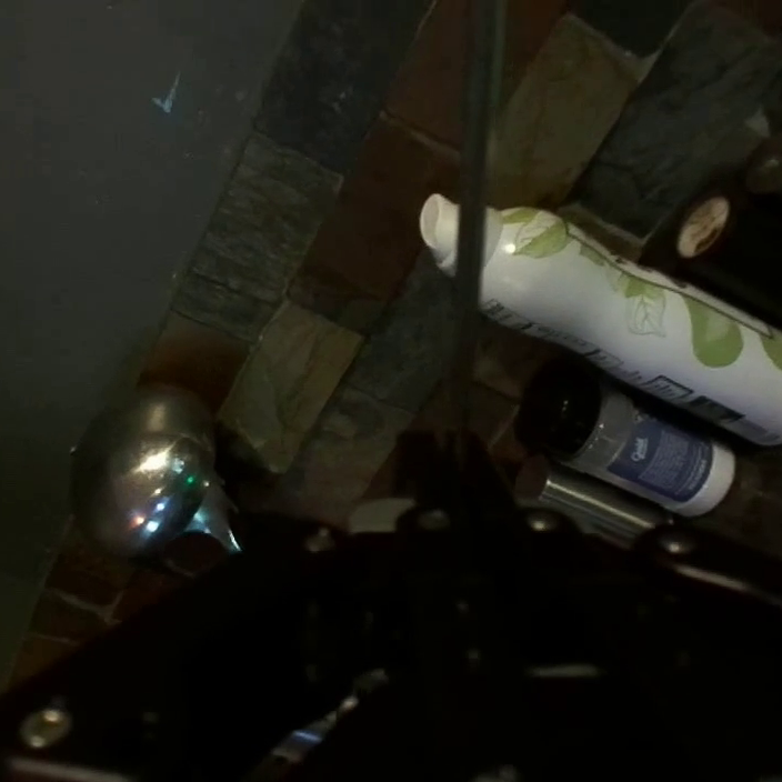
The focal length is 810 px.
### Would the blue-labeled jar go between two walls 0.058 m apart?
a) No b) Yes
b) Yes

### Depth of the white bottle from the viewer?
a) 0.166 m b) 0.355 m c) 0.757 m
b) 0.355 m

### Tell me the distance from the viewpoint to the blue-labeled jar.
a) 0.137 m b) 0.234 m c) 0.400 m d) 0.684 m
c) 0.400 m

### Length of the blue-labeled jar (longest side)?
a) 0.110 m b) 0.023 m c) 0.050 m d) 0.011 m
a) 0.110 m

